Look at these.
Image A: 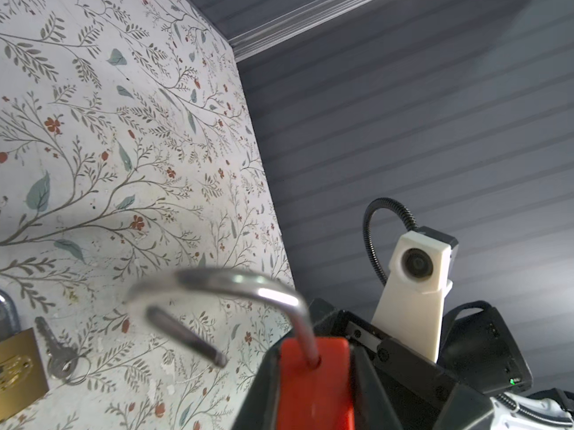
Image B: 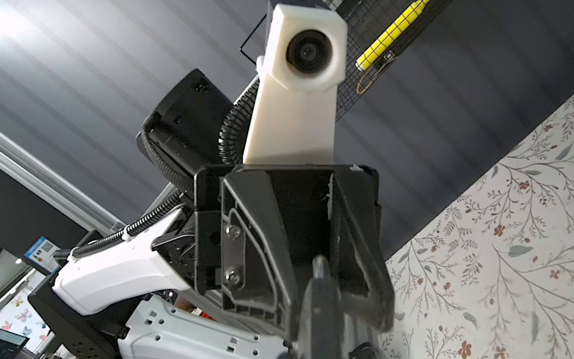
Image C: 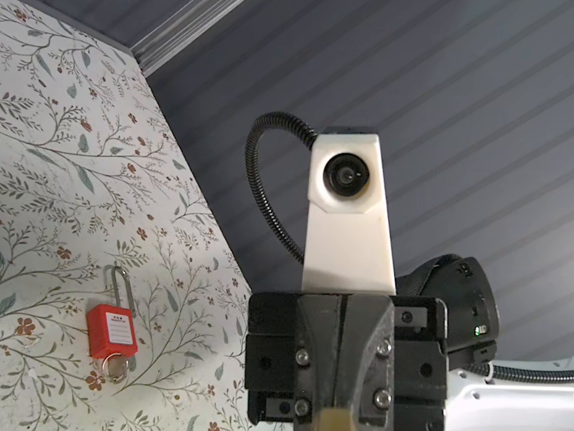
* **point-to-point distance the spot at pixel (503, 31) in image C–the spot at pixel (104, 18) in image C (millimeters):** 663
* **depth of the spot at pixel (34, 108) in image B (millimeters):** 692
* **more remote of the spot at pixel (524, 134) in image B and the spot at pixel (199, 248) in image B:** spot at pixel (524, 134) in image B
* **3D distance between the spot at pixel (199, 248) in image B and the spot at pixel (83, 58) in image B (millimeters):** 582
